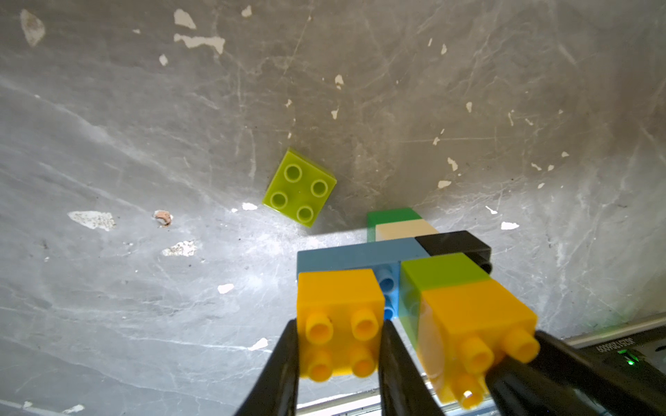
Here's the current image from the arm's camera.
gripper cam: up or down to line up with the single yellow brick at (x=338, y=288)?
Up
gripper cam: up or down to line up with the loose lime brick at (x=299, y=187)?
Up
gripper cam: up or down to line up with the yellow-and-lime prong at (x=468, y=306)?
Up
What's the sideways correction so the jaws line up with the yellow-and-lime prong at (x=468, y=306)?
Right by 4.7 centimeters
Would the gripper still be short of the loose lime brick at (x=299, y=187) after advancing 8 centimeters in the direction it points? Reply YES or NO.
NO
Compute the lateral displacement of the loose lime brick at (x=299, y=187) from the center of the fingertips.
Left by 2.0 centimeters
